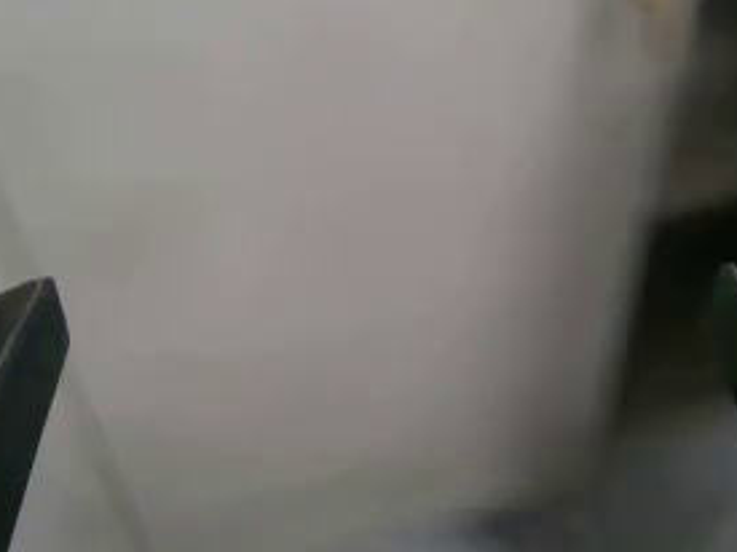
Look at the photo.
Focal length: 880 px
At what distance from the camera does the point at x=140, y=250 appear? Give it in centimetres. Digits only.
51.3
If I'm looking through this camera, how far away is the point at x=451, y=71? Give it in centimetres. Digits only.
50.7
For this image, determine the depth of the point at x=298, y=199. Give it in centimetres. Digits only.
52.9
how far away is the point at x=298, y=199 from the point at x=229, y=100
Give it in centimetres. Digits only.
8.2
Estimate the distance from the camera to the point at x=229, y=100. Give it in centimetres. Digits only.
47.1
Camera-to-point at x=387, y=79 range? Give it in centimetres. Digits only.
49.5
